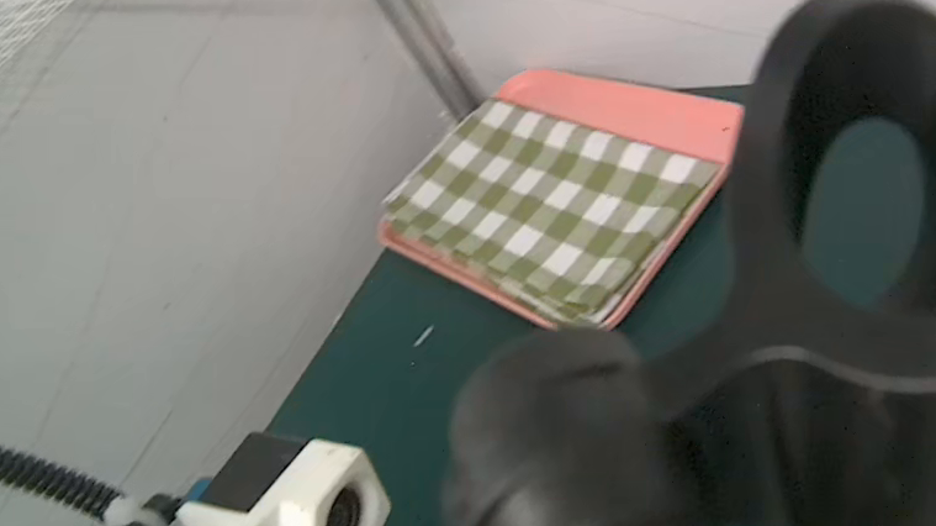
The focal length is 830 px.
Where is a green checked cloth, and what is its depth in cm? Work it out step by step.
Location: (538, 199)
Endpoints: (496, 287), (585, 128)
Span in the image = √((585 − 496)² + (287 − 128)²) = 182 px
Physical span ≈ 15.4 cm
Depth = focal length × physical span / span in the image = 830 × 15.4 / 182 = 70.2 cm
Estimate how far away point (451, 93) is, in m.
0.857
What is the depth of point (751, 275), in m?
0.079
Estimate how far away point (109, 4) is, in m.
0.610
